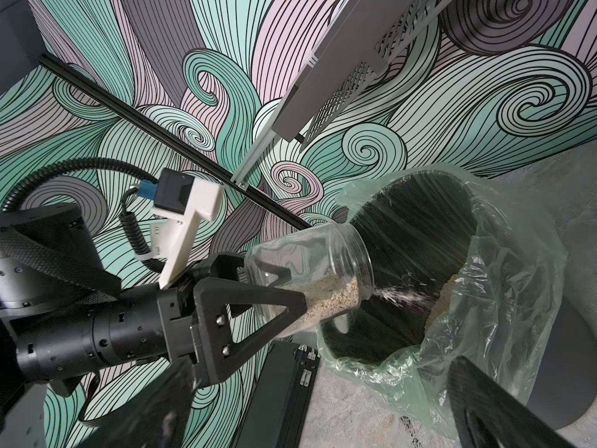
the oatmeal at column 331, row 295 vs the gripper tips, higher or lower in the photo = higher
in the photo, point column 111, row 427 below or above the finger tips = below
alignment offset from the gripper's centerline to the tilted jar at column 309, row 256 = 0.6cm left, 4.0cm down
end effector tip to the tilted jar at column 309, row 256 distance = 14.0cm
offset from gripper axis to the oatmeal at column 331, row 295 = 1.4cm right, 6.6cm down
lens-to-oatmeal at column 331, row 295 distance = 22.7cm
